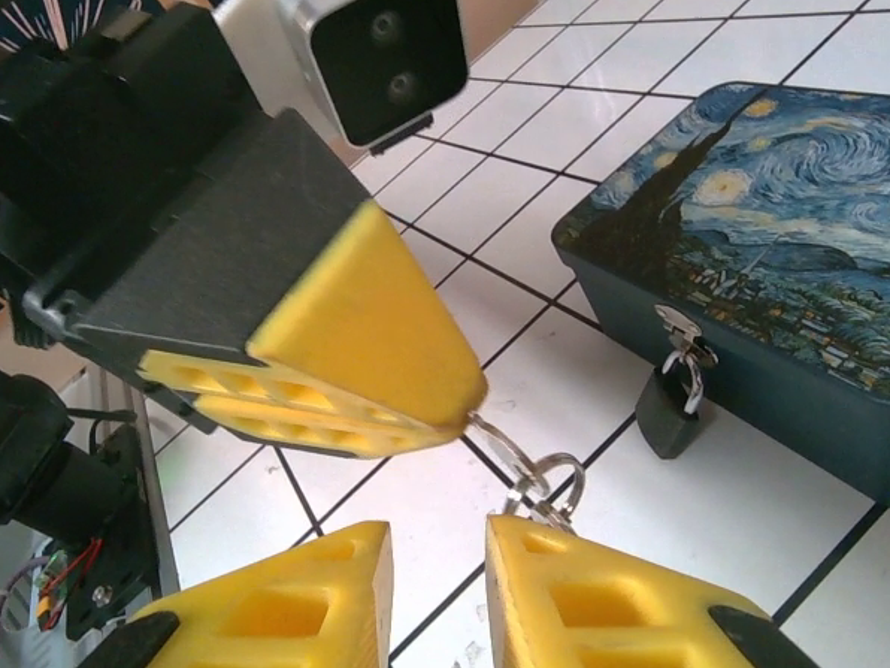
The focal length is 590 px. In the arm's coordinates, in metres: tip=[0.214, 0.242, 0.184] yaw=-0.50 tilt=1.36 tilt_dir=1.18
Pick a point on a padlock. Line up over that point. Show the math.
Padlock: at (671, 410)
Going straight down, the gripper lands: below the image
Offset right in the image ≈ 0.043 m
Offset up in the image ≈ 0.122 m
Image right, in the arm's axes = (cos(yaw), sin(yaw)) = (cos(-0.50), sin(-0.50)) = (0.878, -0.479)
Image up, in the arm's axes = (-sin(yaw), cos(yaw)) = (0.479, 0.878)
Move = offset right × image right + offset up × image up = 0.043 × (0.878, -0.479) + 0.122 × (0.479, 0.878) = (0.096, 0.087) m
Goal = tip + move = (0.214, 0.242) + (0.096, 0.087) = (0.310, 0.329) m
Distance to move = √(0.096² + 0.087²) = 0.130 m
Lined up already (within 0.02 m)? 0.130 ≥ 0.02, so no
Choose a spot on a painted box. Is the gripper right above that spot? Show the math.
Painted box: at (783, 235)
Going straight down, the gripper lands: below the image
Offset right in the image ≈ 0.104 m
Offset up in the image ≈ 0.145 m
Image right, in the arm's axes = (cos(yaw), sin(yaw)) = (cos(-0.50), sin(-0.50)) = (0.878, -0.479)
Image up, in the arm's axes = (-sin(yaw), cos(yaw)) = (0.479, 0.878)
Move = offset right × image right + offset up × image up = 0.104 × (0.878, -0.479) + 0.145 × (0.479, 0.878) = (0.161, 0.077) m
Goal = tip + move = (0.214, 0.242) + (0.161, 0.077) = (0.375, 0.319) m
Distance to move = √(0.161² + 0.077²) = 0.178 m
Lined up (within 0.02 m)? 0.178 ≥ 0.02, so no
